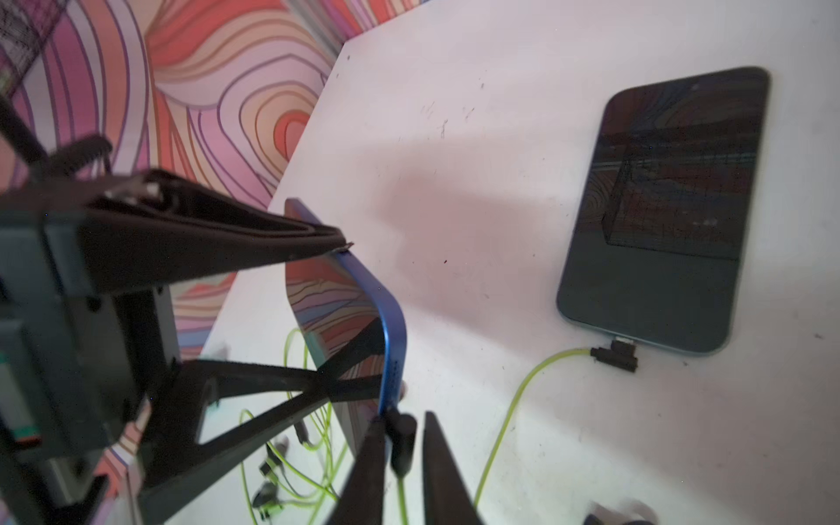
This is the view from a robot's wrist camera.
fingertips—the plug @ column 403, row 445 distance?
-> 0.5 centimeters.
